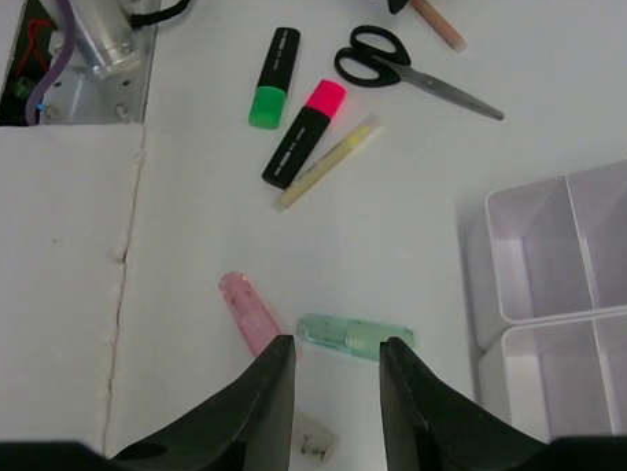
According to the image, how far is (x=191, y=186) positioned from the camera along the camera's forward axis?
453 millimetres

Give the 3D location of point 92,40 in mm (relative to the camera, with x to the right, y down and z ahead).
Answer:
(-186, -163, 477)

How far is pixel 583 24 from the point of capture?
19.94 inches

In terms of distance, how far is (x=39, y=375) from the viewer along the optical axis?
39.0cm

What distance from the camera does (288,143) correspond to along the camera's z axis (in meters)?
0.452

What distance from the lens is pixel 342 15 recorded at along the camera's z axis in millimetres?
523

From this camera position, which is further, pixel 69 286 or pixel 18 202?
pixel 18 202

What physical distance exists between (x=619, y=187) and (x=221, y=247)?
28.9 cm

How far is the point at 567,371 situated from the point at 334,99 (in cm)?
28.2

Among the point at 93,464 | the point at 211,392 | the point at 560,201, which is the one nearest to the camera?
the point at 93,464

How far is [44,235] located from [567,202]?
386mm

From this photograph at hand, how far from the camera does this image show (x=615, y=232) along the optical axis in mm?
367

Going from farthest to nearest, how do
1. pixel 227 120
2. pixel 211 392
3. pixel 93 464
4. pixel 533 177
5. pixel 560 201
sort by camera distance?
pixel 227 120
pixel 533 177
pixel 211 392
pixel 560 201
pixel 93 464

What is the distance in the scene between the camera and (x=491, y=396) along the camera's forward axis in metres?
0.338

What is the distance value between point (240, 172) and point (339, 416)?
213 mm

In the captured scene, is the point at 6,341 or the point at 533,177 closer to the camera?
the point at 6,341

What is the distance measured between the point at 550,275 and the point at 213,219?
0.848 feet

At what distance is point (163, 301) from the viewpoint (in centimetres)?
41.1

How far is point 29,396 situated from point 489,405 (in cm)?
32.0

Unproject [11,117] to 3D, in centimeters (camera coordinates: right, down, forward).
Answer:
(-26.0, -10.1, 48.7)

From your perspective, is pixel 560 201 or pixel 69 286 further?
pixel 69 286

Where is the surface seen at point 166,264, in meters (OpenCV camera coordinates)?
(-0.113, 0.023, 0.424)

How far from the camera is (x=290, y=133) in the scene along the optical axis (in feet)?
1.494
